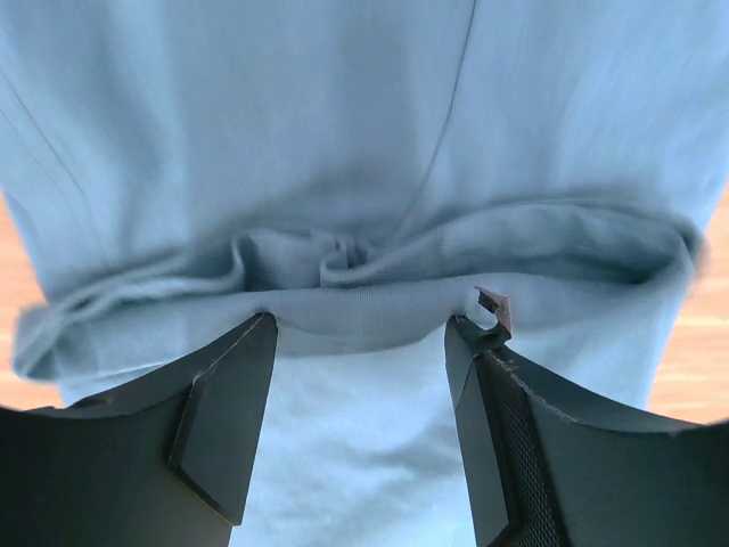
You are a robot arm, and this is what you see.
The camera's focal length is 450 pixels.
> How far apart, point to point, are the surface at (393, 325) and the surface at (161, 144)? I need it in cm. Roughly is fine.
10 cm
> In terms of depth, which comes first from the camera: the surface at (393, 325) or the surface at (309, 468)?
the surface at (393, 325)
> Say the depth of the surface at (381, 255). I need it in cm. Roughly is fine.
16 cm
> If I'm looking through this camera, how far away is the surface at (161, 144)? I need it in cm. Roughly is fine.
15 cm
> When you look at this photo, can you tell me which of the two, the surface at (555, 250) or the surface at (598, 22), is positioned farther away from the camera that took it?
the surface at (555, 250)
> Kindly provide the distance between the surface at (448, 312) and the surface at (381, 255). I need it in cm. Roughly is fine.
3 cm
